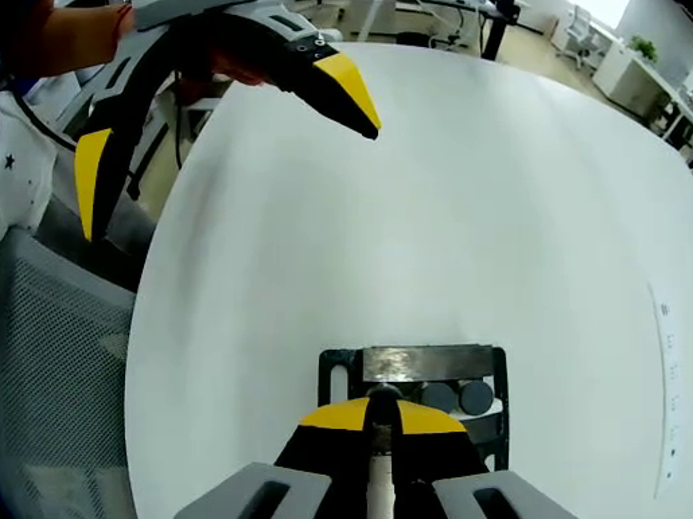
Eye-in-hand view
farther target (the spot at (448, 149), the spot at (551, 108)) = The spot at (551, 108)
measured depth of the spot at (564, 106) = 34.4 cm
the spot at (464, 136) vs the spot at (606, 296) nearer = The spot at (606, 296)
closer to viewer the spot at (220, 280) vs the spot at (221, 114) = The spot at (220, 280)
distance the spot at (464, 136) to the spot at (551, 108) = 23.2 cm
